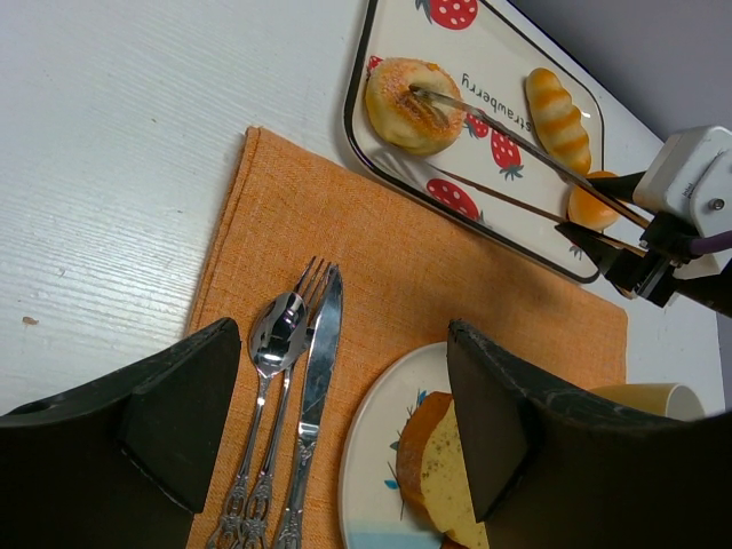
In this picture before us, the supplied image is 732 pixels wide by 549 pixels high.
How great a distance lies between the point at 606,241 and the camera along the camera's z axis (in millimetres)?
308

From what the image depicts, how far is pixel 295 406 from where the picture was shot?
0.293 m

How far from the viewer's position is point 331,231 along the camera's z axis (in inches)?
12.79

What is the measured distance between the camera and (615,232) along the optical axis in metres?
0.576

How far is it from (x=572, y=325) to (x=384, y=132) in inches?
10.98

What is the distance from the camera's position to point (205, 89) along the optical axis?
1.004ft

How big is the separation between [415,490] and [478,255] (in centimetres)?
20.4

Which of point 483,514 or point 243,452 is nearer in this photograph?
point 483,514

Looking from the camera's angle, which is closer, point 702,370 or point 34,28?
point 34,28

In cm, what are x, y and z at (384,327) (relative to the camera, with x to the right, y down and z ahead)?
(2.1, 3.7, 34.2)

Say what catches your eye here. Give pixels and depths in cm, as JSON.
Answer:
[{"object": "cutlery", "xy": [286, 379], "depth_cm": 29.0}, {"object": "round bun", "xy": [400, 110], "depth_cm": 35.5}, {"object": "strawberry-print tray", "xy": [494, 46], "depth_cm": 49.5}]

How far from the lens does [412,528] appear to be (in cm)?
31.7

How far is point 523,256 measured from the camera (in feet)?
1.452

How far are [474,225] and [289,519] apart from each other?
281 millimetres

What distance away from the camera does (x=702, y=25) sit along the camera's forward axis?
54.7cm

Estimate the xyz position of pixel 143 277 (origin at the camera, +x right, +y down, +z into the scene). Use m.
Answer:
(-0.126, -0.001, 0.264)

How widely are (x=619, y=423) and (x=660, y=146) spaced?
2.648ft

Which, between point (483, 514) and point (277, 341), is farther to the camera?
point (277, 341)
